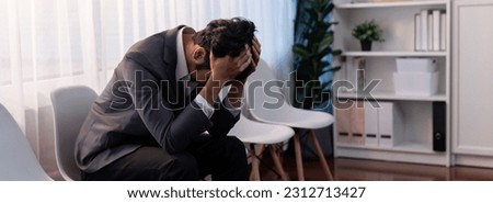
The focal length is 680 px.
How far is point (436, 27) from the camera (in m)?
3.717
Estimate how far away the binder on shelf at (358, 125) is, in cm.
390.0
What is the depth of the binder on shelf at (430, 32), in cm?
375.4
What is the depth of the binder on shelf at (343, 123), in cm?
395.3
